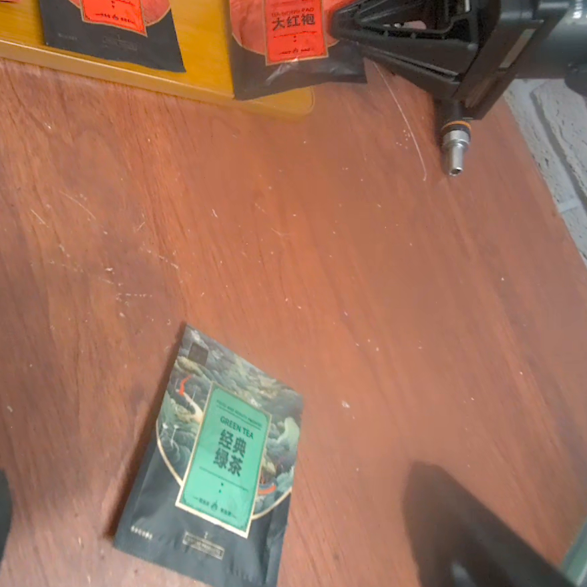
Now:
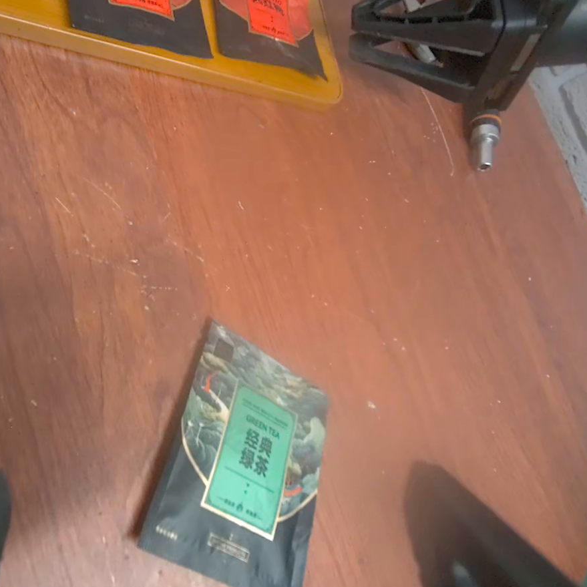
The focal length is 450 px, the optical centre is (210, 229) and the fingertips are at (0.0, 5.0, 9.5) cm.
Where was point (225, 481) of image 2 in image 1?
[199, 480]
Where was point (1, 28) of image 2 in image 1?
out of view
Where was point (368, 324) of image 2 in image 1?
[341, 326]
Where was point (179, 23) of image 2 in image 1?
[152, 39]
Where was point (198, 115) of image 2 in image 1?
[171, 127]
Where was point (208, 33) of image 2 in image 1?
[181, 48]
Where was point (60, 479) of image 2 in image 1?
[36, 483]
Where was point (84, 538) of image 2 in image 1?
[60, 540]
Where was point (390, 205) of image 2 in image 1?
[364, 210]
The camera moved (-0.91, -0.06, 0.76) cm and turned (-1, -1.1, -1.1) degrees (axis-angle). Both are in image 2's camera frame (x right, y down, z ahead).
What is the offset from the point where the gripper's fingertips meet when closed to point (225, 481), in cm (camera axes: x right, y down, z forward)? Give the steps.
In image 1: (199, 480)
Lens distortion: small
Without the rotation = (199, 480) rotated by (1, 1.1, 1.1) degrees = (203, 470)
Parallax in x = 203 - 225 = -22 px
Pixels from centre = 203 - 210 = -7 px
Depth = (focal length * move right - pixels from centre * move ahead) / parallax = (450 * (-0.91) - (-7) * 0.76) / (-22) = (-409.5 - (-5.32)) / (-22) = -404.18 / (-22) = 18.4 cm
Right of the camera ≈ 0.6 cm
Down from the camera ≈ 9.6 cm
Offset = (right, down, depth) - fingertips = (0.6, 9.6, 18.4) - (0.0, 5.0, 9.5) = (0.6, 4.6, 8.9) cm
Is that point where the fingertips would close? no
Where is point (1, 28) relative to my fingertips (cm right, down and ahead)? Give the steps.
In image 1: out of view, so can't triangulate
Estimated depth ≈ 20.2 cm
Right of the camera ≈ -9.4 cm
Down from the camera ≈ -8.5 cm
Offset = (right, down, depth) - fingertips = (-9.4, -8.5, 20.2) - (0.0, 5.0, 9.5) = (-9.4, -13.5, 10.7) cm
Is that point where the fingertips would close? no
